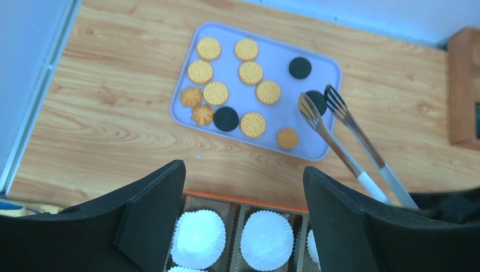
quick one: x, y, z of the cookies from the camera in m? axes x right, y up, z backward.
(-0.052, 0.085, -0.458)
